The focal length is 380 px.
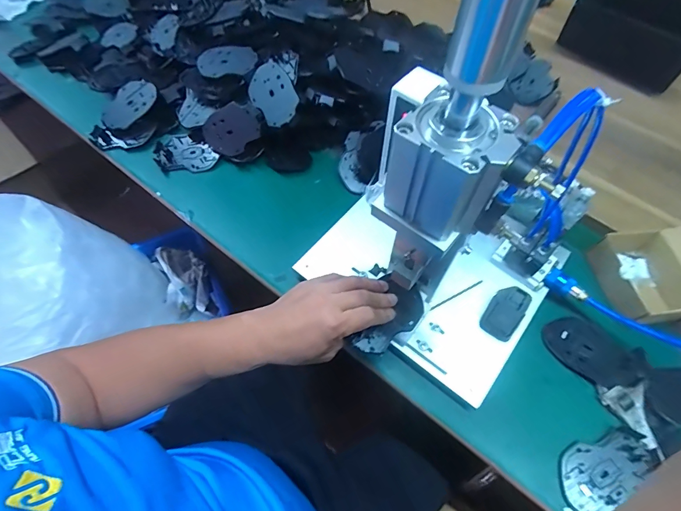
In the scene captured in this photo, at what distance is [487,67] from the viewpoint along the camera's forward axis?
192 mm

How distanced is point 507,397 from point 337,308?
0.887 ft

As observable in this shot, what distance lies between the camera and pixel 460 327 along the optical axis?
49.5 cm

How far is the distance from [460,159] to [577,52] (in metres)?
0.877

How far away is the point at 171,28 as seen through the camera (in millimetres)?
768

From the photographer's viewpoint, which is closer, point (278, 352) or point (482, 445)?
point (278, 352)

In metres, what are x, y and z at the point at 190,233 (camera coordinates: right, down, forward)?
(-0.423, -0.061, 1.055)

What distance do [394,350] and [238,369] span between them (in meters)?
0.196

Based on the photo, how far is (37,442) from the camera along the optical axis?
0.255 meters

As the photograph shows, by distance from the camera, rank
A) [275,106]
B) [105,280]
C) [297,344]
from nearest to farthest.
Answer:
[297,344], [275,106], [105,280]

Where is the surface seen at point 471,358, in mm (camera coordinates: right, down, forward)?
(166, 131, 475)

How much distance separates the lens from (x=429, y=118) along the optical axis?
0.240 metres

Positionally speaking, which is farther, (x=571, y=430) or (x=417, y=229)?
(x=571, y=430)

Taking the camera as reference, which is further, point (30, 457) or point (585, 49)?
point (585, 49)

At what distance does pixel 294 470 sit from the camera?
54.8 cm

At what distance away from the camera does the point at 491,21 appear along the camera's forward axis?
0.176m

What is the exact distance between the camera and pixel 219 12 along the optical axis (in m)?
0.740

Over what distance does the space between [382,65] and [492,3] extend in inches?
20.58

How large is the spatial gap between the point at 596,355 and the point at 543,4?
884 millimetres

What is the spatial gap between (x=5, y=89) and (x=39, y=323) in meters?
1.070

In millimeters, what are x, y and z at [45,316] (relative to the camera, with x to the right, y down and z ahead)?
(-525, 108, 668)

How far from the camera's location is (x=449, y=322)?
1.632 ft

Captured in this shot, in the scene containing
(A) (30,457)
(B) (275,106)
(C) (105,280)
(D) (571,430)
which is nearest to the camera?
(A) (30,457)
